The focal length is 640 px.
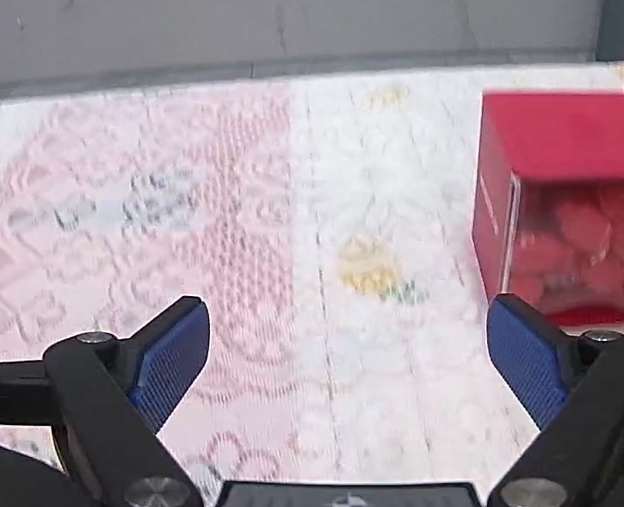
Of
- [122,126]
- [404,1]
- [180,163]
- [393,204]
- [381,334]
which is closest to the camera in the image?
[381,334]

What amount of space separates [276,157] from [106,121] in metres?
0.220

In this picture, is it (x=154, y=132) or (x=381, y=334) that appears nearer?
(x=381, y=334)

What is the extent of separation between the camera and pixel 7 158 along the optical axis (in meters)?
0.614

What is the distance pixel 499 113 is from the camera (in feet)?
1.235

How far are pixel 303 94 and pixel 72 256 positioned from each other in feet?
1.075

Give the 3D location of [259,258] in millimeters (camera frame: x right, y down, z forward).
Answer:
(-38, 4, 463)

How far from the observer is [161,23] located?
1764 millimetres

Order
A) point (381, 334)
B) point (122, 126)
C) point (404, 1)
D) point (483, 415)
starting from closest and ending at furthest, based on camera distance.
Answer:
point (483, 415) → point (381, 334) → point (122, 126) → point (404, 1)

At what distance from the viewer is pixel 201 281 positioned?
0.447m

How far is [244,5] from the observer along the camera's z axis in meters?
1.738

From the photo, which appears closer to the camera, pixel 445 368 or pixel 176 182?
pixel 445 368

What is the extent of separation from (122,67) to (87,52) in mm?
123

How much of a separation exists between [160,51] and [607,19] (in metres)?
1.341

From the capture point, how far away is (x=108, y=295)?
1.443 feet

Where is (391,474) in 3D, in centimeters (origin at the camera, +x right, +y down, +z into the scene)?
(3.9, 11.4, 31.4)

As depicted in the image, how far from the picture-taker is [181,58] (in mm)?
1831

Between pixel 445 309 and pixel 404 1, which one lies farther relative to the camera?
pixel 404 1

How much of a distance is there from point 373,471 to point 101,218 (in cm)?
31.8

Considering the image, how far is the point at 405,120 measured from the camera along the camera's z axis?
0.627m

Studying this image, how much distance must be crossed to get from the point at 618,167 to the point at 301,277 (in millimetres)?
222

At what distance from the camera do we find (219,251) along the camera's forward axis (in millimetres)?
475

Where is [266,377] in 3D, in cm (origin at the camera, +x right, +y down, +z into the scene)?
(-2.7, 7.3, 37.4)
